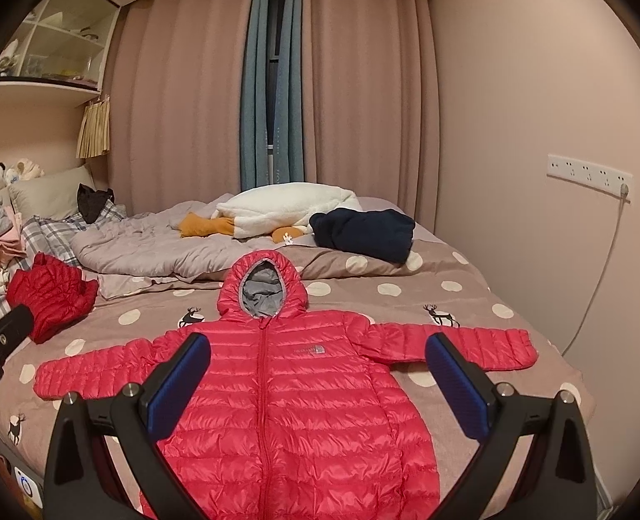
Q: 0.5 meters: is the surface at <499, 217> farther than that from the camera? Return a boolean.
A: true
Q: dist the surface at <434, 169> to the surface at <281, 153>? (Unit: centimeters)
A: Approximately 94.6 centimeters.
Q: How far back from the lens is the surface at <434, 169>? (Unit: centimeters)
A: Maybe 144.2 centimeters.
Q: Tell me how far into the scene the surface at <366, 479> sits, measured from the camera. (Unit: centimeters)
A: About 20.6 centimeters from the camera.
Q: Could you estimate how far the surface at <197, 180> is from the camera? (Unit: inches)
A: Its depth is about 54.2 inches.
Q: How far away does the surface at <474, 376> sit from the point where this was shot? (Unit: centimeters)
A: Looks like 7.1 centimeters.
